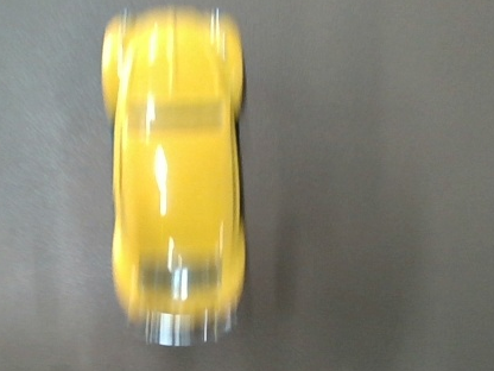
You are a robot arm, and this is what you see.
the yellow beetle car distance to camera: 14 cm
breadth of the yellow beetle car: 4 cm
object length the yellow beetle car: 12 cm
